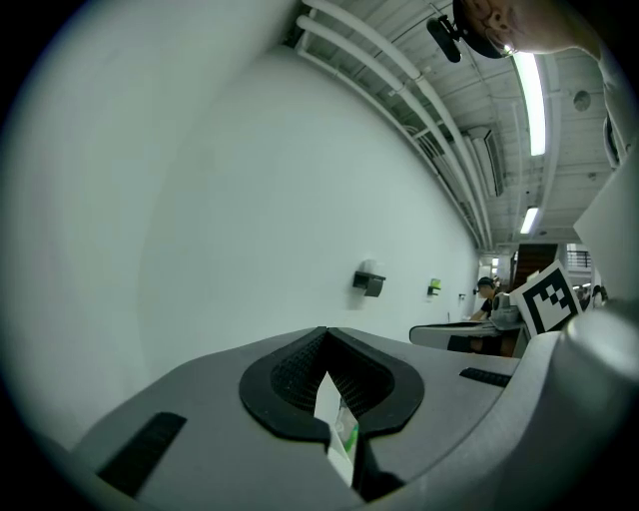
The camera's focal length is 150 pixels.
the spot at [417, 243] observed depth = 1.30 m.
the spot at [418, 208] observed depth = 1.32 m.
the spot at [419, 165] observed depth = 1.39 m.
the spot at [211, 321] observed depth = 0.52 m.
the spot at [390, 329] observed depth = 1.12 m.
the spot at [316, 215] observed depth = 0.77 m.
